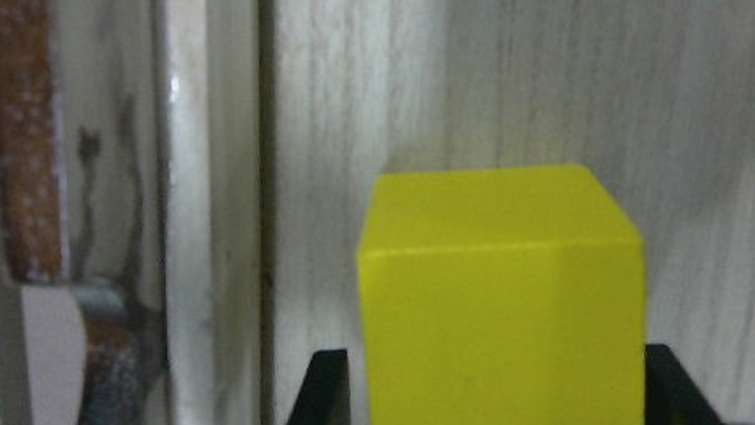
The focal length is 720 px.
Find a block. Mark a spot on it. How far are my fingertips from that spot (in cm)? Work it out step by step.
Where the fingertips would meet: pixel (490, 383), depth ≈ 16.0 cm
Block: pixel (500, 325), depth ≈ 12.5 cm
Forward = object depth - fingertip depth = 12.5 - 16.0 = -3.5 cm
Right of the fingertips ≈ -0.1 cm
Down from the fingertips ≈ -2.2 cm
Total distance = sqrt(forward^2 + right^2 + down^2) = sqrt((-3.5)^2 + (-0.1)^2 + (-2.2)^2) = 4.1 cm
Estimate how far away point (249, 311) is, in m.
0.16
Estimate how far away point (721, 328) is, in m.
0.18
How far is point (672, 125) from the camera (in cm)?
17.0
